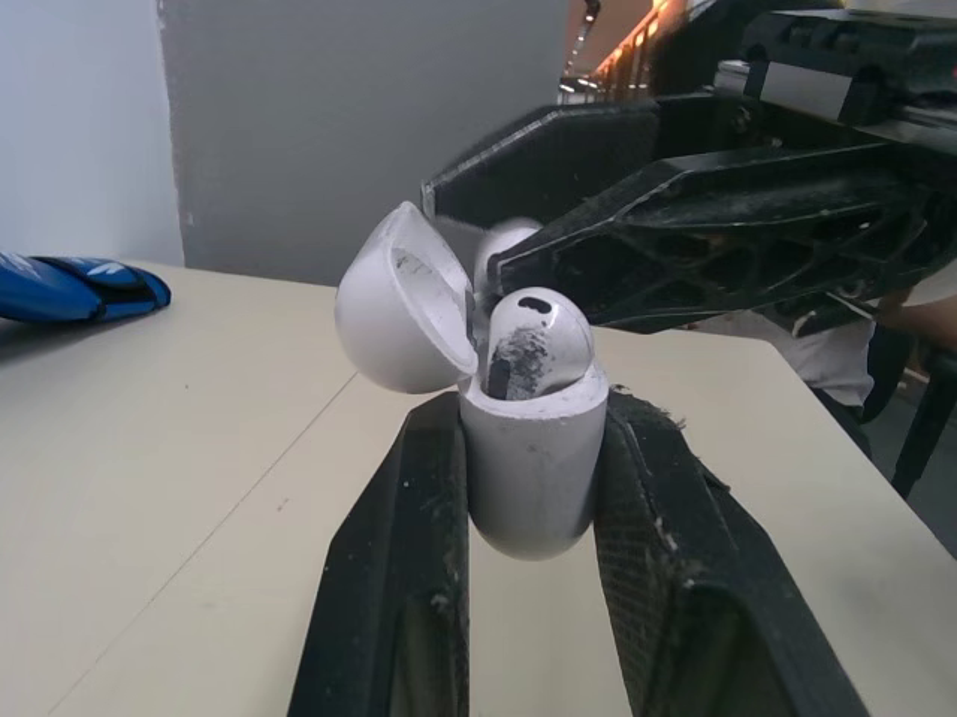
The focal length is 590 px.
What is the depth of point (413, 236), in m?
0.084
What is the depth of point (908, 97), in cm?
9.7
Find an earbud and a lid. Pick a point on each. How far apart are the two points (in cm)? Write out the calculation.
Earbud: pixel (540, 335), depth: about 7.4 cm
Lid: pixel (404, 299), depth: about 7.5 cm
Offset in the image plane: about 1.8 cm
Depth offset = 7.5 - 7.4 = 0.1 cm
Distance = sqrt(offset in the image plane^2 + depth offset^2) = sqrt(1.8^2 + 0.1^2) = 1.8 cm
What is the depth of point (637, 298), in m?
0.093
